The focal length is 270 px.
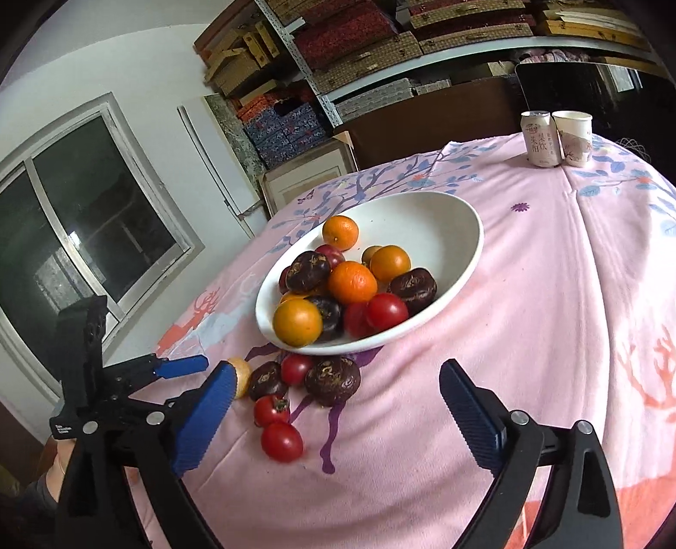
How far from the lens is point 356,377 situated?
0.18 metres

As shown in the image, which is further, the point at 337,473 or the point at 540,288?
the point at 540,288

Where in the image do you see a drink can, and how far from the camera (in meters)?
[539, 138], 0.285 meters

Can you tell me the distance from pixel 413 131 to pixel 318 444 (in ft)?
4.09

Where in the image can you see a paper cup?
(574,138)

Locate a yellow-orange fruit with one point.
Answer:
[241, 374]

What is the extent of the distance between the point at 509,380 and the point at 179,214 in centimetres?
153.0

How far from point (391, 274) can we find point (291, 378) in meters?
0.12

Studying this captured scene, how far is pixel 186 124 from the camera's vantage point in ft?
3.93

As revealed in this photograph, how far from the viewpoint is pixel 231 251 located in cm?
146.5

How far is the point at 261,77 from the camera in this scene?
1284mm

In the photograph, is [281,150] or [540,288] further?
[281,150]

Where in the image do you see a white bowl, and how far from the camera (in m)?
(441,220), 0.285 m

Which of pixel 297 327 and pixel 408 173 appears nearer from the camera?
pixel 297 327

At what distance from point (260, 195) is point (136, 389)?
5.289 feet

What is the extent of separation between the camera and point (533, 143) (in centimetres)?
30.2

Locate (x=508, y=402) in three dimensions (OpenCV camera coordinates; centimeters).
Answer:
(10.3, 7.5, 12.2)

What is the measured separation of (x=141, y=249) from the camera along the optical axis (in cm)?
113.5

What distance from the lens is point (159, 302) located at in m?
1.07

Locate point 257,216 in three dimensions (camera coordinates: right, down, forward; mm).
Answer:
(-518, -374, 1625)

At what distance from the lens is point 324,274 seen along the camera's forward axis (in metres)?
0.24
